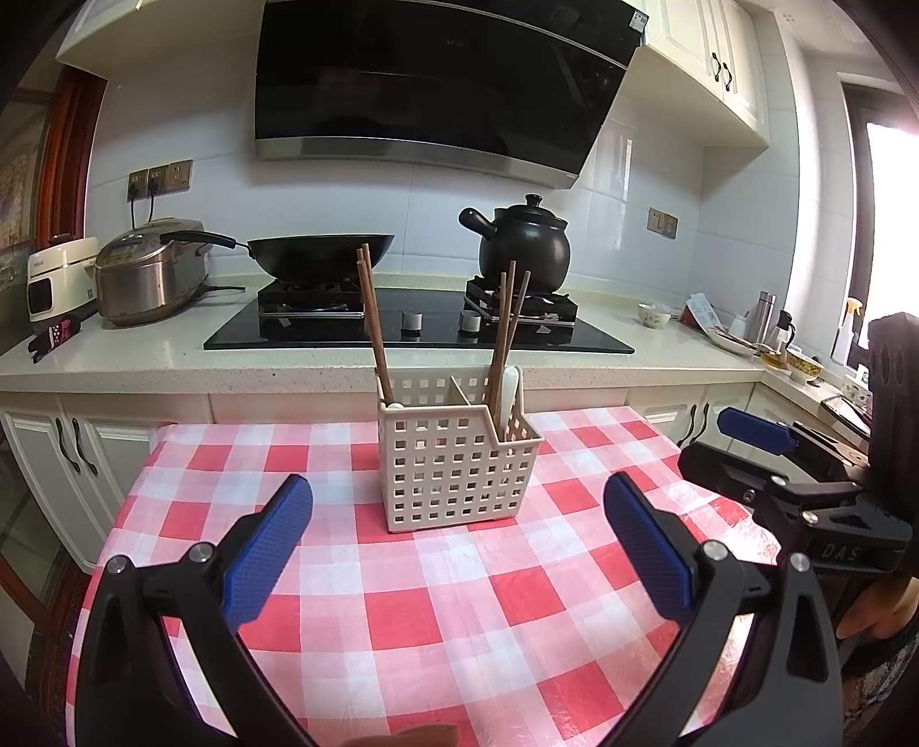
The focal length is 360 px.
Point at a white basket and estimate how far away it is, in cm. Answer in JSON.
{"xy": [457, 464], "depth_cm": 30.5}
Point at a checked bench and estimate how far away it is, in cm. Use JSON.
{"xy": [402, 621], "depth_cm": 23.6}
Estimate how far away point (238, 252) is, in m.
0.84
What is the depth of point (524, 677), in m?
0.19
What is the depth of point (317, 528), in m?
0.32
